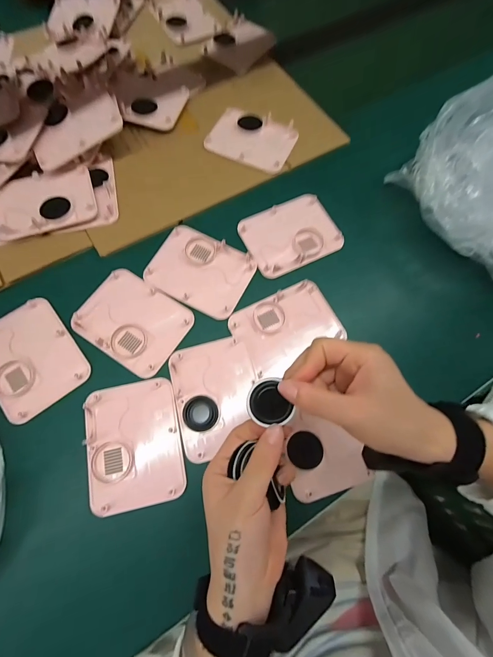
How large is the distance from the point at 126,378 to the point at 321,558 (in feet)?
1.12

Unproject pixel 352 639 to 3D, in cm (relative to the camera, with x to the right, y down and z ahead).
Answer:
(10.4, 30.5, 29.9)

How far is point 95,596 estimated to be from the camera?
527mm

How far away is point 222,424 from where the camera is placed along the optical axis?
33.7 centimetres

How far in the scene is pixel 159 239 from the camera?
40.8 cm

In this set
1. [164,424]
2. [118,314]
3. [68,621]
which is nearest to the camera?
[164,424]

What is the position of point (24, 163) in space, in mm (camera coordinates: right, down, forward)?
(-297, -221, 408)

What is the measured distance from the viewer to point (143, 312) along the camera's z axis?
0.38 m

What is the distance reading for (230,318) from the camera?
0.38 metres

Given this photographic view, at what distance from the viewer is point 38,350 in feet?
1.17

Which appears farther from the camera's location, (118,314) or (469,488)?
(118,314)

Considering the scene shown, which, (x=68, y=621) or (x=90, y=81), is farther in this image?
(x=68, y=621)

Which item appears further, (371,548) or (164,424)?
(371,548)

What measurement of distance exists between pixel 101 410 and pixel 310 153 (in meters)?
0.46

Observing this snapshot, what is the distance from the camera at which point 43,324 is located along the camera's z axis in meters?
0.37

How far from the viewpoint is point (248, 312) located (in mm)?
382

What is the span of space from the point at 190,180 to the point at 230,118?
12.3 centimetres

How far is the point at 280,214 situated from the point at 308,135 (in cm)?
15.0

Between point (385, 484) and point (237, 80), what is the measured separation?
687 millimetres

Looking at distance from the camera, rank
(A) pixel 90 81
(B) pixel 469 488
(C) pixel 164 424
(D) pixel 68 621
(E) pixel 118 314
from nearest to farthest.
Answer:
(B) pixel 469 488
(C) pixel 164 424
(E) pixel 118 314
(A) pixel 90 81
(D) pixel 68 621

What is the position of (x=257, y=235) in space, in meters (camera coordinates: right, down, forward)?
(0.015, -0.127, 0.416)

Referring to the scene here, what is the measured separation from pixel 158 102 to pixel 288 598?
619 mm

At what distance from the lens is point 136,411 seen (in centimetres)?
34.1
